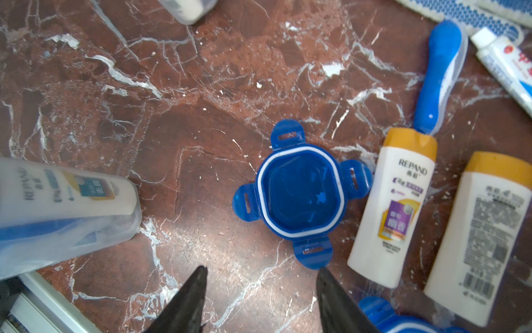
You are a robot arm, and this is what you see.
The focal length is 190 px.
Q1. teleop check: sideways distance from claw to the loose toothbrush seen at (440, 80)? Answer in a sentence.
A1. The sideways correction needed to align the end effector with the loose toothbrush seen at (440, 80) is 6.3 inches to the right.

Q2. Does the TCP fall short of the loose toothbrush seen at (440, 80) after 2 inches along its heading?
A2. yes

Q3. Relative to my gripper, is the inner toothbrush seen at (51, 229) on the left or the right? Answer in a sentence.
A3. With the gripper as reference, the inner toothbrush seen at (51, 229) sits to the left.

Q4. How far in the gripper's pointing direction does the blue lid seen at (302, 187) lie beyond the fingertips? Answer in a sentence.
A4. The along-axis distance from the fingertips to the blue lid seen at (302, 187) works out to 3.6 inches.

Q5. Which way must you shift to be aligned with the blue lid seen at (302, 187): left or right? Answer in a sentence.
A5. With the gripper as reference, the blue lid seen at (302, 187) sits to the right.

Q6. How far is the inner bottle seen at (71, 190) from the end of the gripper fingers? Reply in plain English.
A6. Straight-line range from the fingertips to the inner bottle seen at (71, 190): 6.0 inches.

